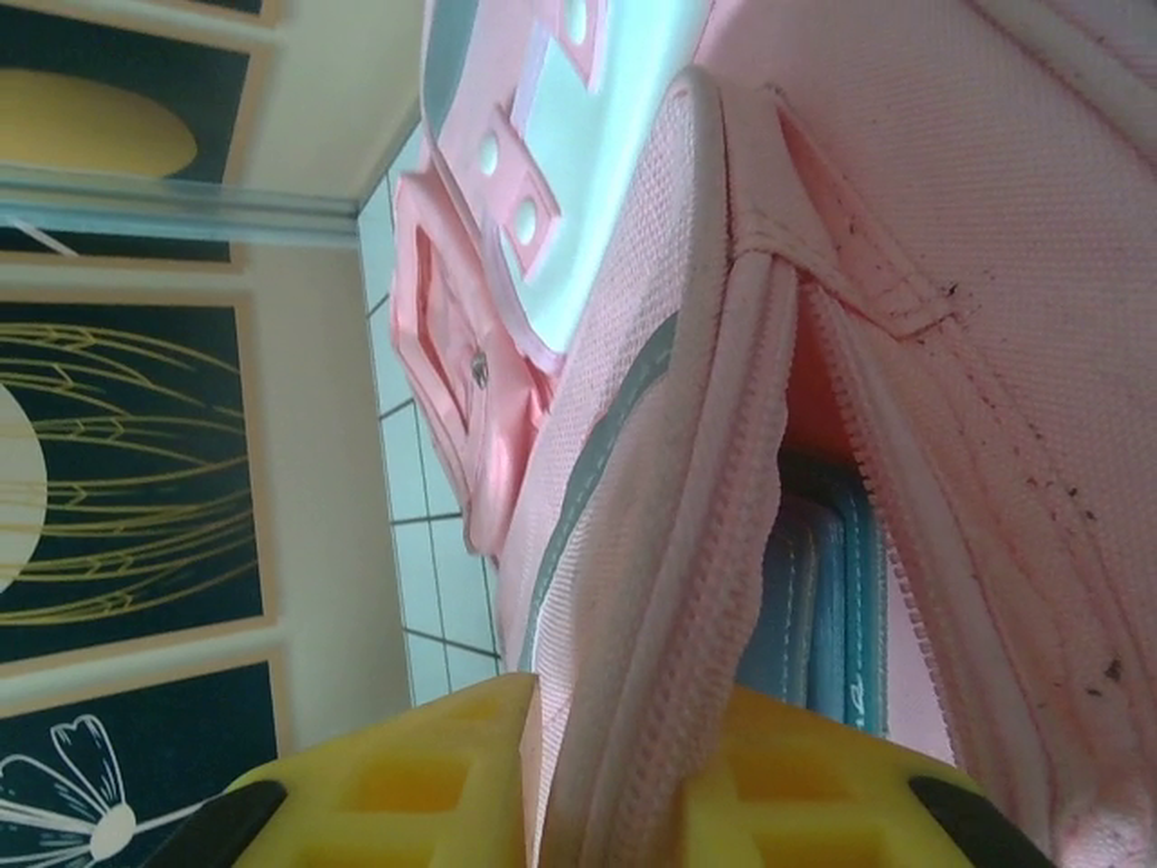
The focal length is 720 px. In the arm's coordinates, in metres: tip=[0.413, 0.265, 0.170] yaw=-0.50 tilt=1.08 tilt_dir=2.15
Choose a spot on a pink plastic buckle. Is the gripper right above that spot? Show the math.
Pink plastic buckle: at (581, 26)
Spot straight below the gripper: (837, 640)
Error right in the image ≈ -0.068 m
Error up in the image ≈ 0.130 m
Image right, in the arm's axes = (cos(yaw), sin(yaw)) = (cos(-0.50), sin(-0.50)) = (0.878, -0.479)
Image up, in the arm's axes = (-sin(yaw), cos(yaw)) = (0.479, 0.878)
Move = error right * image right + error up * image up = -0.068 * (0.878, -0.479) + 0.130 * (0.479, 0.878) = (0.003, 0.147) m
New position = tip + move = (0.413, 0.265) + (0.003, 0.147) = (0.416, 0.412) m
Length of the move = sqrt(0.003^2 + 0.147^2) = 0.147 m
Lined up (within 0.02 m)? 0.147 >= 0.02, so no
